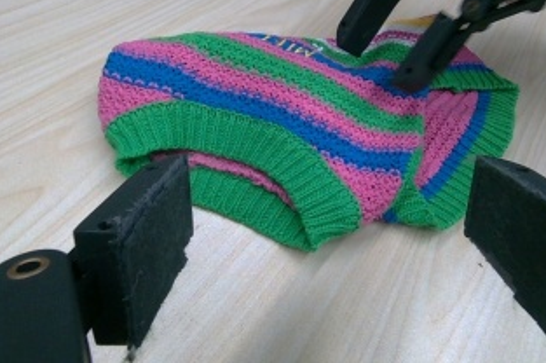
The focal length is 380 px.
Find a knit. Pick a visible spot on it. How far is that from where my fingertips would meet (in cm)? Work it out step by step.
Where the fingertips would meet: pixel (328, 178), depth ≈ 11.4 cm
Knit: pixel (328, 152), depth ≈ 17.9 cm
Ahead = object depth − fingertip depth = 17.9 − 11.4 = 6.5 cm
Right of the fingertips ≈ 0.5 cm
Down from the fingertips ≈ -0.8 cm
Distance = √(ahead² + right² + down²) = √(6.5² + 0.5² + (-0.8)²) = 6.6 cm
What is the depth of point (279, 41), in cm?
21.2
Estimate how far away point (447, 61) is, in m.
0.175
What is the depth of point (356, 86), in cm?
20.4
